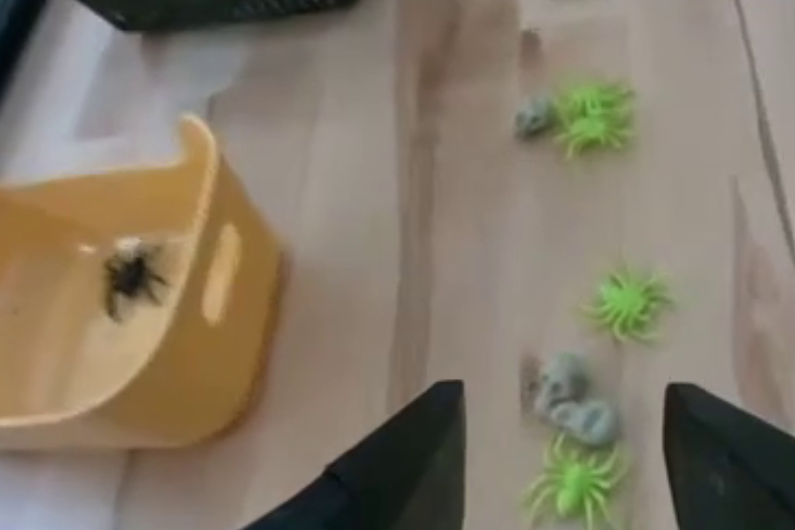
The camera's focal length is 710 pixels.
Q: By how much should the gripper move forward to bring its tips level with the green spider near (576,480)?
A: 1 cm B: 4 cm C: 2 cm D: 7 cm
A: D
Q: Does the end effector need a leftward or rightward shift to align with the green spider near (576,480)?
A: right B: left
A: A
